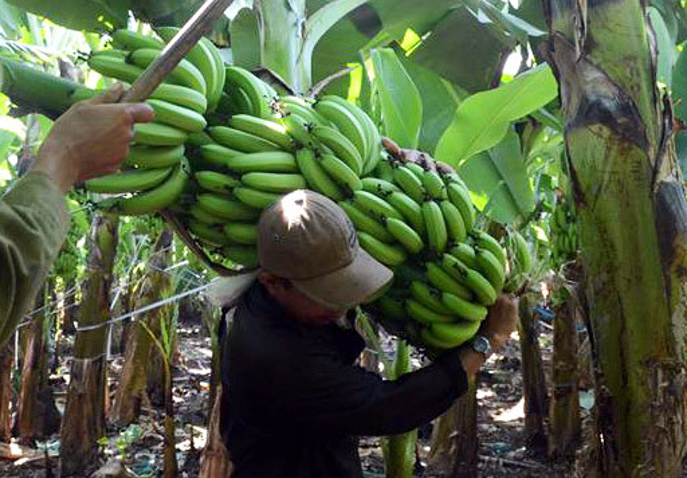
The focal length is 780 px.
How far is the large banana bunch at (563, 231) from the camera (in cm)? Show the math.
Endpoints: (562, 195), (565, 263)
Physical span ≈ 27.3 cm
Span in the image = sqrt((565 - 562)^2 + (263 - 195)^2) = 68 px
Distance = focal length * physical span / span in the image = 780 * 27.3 / 68 = 313.1 cm
